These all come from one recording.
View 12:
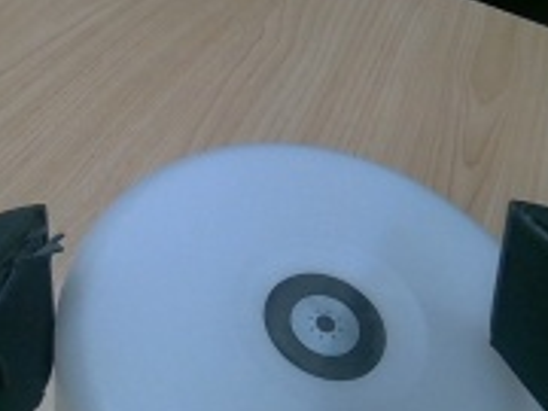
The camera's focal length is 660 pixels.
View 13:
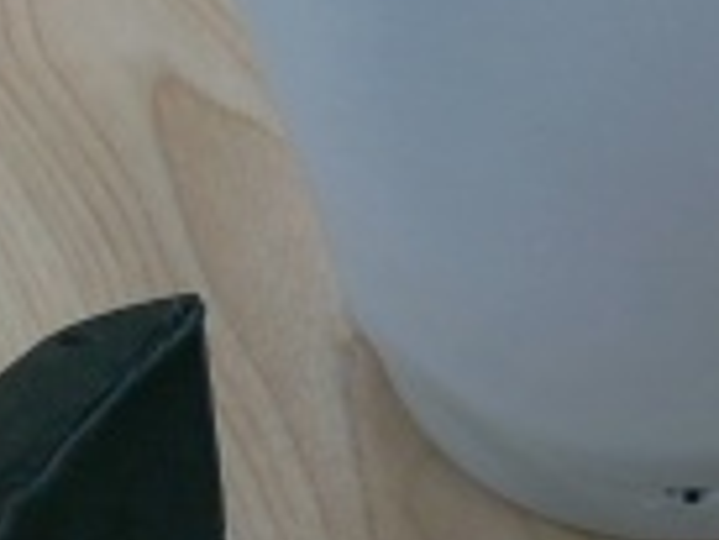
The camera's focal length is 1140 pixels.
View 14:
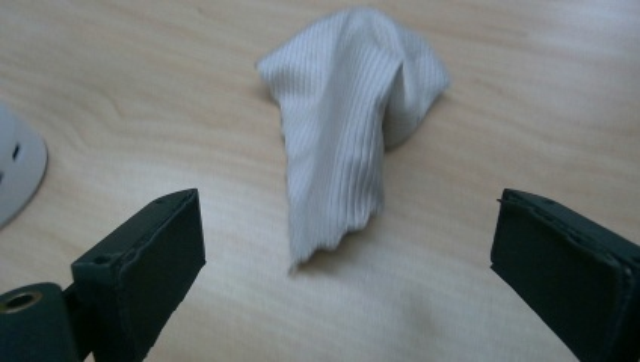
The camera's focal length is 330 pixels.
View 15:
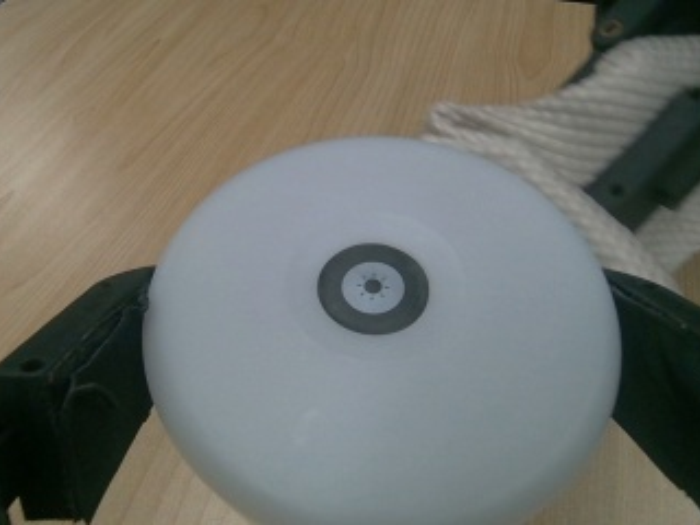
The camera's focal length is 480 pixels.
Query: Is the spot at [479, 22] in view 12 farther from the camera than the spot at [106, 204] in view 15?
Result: yep
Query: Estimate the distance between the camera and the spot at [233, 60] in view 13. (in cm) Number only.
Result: 18.5
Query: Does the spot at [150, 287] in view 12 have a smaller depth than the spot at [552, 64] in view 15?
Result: yep
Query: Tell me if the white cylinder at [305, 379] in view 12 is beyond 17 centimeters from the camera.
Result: nope
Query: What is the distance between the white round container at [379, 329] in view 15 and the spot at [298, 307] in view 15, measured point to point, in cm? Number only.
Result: 1.3
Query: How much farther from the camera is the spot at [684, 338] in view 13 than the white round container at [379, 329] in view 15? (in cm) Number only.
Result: 2.3
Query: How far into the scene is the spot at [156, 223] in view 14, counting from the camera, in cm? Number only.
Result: 7.2
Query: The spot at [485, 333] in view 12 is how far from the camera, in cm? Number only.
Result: 9.9
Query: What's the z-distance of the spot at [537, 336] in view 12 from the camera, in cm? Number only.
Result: 8.8
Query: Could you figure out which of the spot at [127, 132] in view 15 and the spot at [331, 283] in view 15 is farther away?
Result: spot at [127, 132] in view 15
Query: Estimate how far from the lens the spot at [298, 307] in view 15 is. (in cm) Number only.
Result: 7.3
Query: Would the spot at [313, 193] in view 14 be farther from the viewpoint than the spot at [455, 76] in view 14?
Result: nope
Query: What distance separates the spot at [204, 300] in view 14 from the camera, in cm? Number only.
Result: 13.8
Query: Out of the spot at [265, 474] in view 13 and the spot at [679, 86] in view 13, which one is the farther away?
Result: spot at [265, 474] in view 13
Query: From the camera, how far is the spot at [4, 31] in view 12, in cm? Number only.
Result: 32.4
